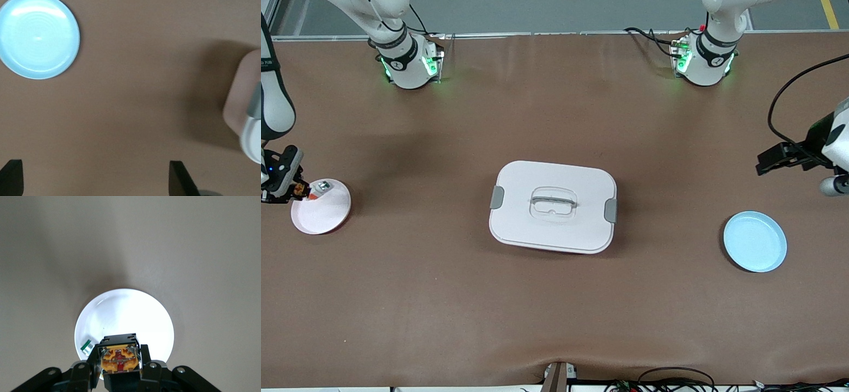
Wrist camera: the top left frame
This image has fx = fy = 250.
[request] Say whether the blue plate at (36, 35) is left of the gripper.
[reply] Yes.
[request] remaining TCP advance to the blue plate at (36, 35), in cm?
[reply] ~39.5cm.
